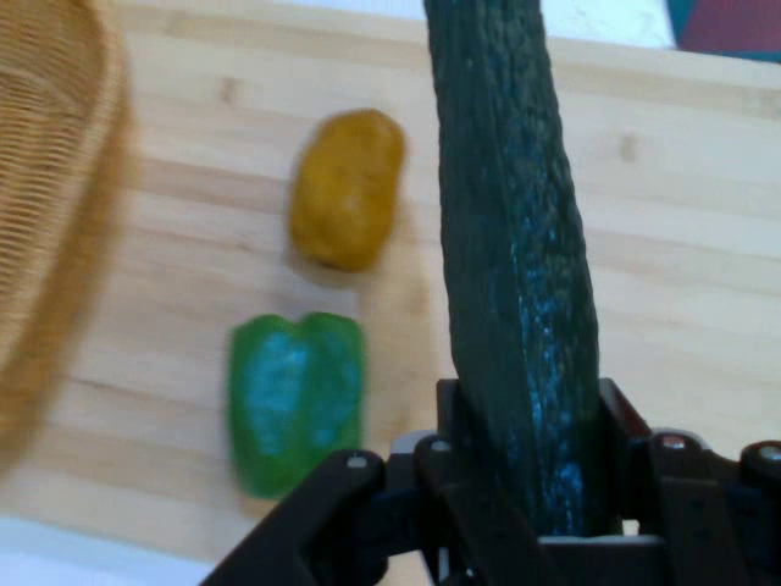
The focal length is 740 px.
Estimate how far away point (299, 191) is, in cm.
37.9
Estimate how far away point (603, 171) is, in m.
0.431
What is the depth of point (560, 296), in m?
0.155
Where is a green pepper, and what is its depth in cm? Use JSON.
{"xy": [295, 396], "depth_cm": 32.0}
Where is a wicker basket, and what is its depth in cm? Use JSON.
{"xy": [50, 184], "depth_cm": 43.7}
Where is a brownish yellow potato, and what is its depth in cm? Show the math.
Position in the image: (345, 187)
Endpoints: (332, 267), (358, 110)
Size in pixels = √((358 − 332)² + (267 − 110)²) = 159 px
Real size ≈ 8.5 cm
Depth = focal length × real size / size in pixels = 740 × 8.5 / 159 = 39.6 cm
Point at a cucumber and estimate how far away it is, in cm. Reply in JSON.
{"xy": [519, 258], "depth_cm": 15.7}
